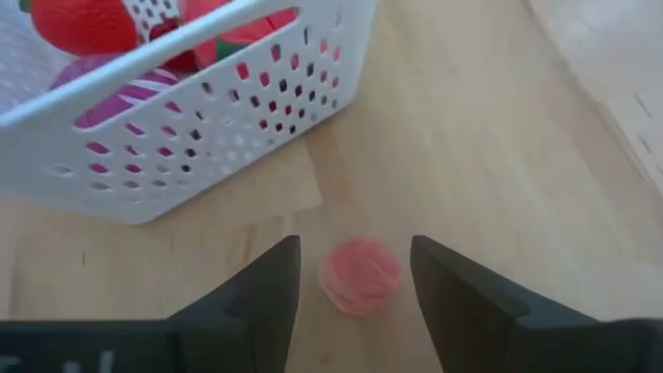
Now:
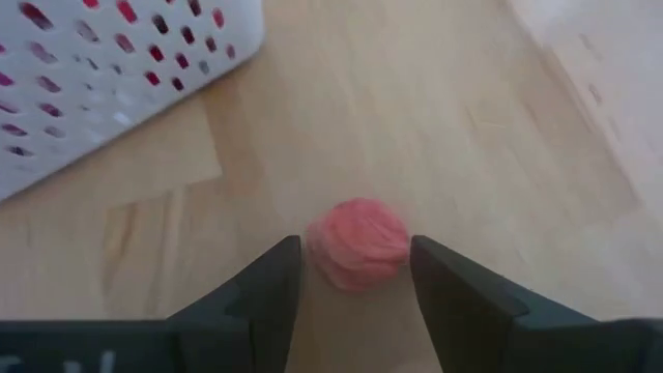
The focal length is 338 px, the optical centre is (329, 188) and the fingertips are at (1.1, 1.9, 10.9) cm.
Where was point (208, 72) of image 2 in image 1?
[315, 119]
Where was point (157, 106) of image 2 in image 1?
[272, 146]
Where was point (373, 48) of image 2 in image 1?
[447, 99]
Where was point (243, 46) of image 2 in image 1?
[342, 97]
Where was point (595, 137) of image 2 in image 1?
[646, 185]
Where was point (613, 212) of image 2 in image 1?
out of view
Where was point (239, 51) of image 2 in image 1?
[338, 101]
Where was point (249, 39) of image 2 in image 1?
[346, 92]
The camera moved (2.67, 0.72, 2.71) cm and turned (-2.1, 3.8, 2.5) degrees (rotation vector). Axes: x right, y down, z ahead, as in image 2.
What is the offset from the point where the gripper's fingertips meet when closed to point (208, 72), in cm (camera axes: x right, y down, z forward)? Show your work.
Match in image 1: (315, 119)
Lens distortion: small
Corrected for the turn = (315, 119) rotated by (2.1, -3.8, -2.5) degrees = (289, 107)
Shift in x = 289 - 208 = 81 px
Pixels from centre = 289 - 329 = -40 px
Depth = (focal length × move right - pixels from centre × move ahead) / shift = (338 × 2.67 - (-40) × 2.71) / 81 = (902.46 - (-108.4)) / 81 = 1010.86 / 81 = 12.5 cm
Right of the camera = (x - centre x) × depth / focal length = (208 - 329) × 12.5 / 338 = -4.5 cm
Down from the camera = (y - centre y) × depth / focal length = (72 - 188) × 12.5 / 338 = -4.3 cm
From the fingertips = (right, down, depth) - fingertips = (-4.5, -4.3, 12.5) - (1.1, 1.9, 10.9) = (-5.6, -6.2, 1.6) cm
Between the fingers? no
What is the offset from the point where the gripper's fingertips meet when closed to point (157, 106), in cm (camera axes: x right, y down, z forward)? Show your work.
Match in image 1: (272, 146)
Lens distortion: small
Corrected for the turn = (272, 146) rotated by (2.1, -3.8, -2.5) degrees = (246, 136)
Shift in x = 246 - 157 = 89 px
Pixels from centre = 246 - 329 = -83 px
Depth = (focal length × move right - pixels from centre × move ahead) / shift = (338 × 2.67 - (-83) × 2.71) / 89 = (902.46 - (-224.93)) / 89 = 1127.39 / 89 = 12.7 cm
Right of the camera = (x - centre x) × depth / focal length = (157 - 329) × 12.7 / 338 = -6.5 cm
Down from the camera = (y - centre y) × depth / focal length = (106 - 188) × 12.7 / 338 = -3.1 cm
From the fingertips = (right, down, depth) - fingertips = (-6.5, -3.1, 12.7) - (1.1, 1.9, 10.9) = (-7.6, -5.0, 1.8) cm
Between the fingers? no
